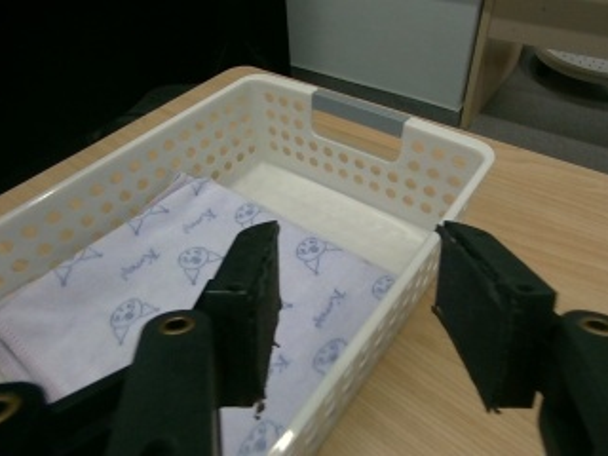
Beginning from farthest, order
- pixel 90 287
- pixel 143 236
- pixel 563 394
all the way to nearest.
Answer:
pixel 143 236, pixel 90 287, pixel 563 394

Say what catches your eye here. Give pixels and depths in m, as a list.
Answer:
- cloth (170, 257): 0.280 m

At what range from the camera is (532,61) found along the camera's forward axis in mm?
1706

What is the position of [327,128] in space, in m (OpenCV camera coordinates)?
(0.021, -0.088, 0.363)

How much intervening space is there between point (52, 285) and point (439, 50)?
4.293 ft

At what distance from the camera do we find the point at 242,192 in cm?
36.1

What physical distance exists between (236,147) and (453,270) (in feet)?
0.960

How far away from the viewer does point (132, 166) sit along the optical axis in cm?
28.8

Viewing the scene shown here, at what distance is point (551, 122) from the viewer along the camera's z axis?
139.4 cm

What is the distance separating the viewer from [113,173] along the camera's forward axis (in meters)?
0.279

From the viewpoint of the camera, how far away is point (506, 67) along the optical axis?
1531mm

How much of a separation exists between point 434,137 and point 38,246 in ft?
0.842

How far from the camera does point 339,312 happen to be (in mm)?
244

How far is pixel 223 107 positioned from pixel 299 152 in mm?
72

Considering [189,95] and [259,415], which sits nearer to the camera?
[259,415]

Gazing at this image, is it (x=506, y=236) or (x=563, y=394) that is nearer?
(x=563, y=394)

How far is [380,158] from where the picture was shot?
0.303m

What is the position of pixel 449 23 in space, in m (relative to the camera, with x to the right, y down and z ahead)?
(0.434, -0.609, 1.204)
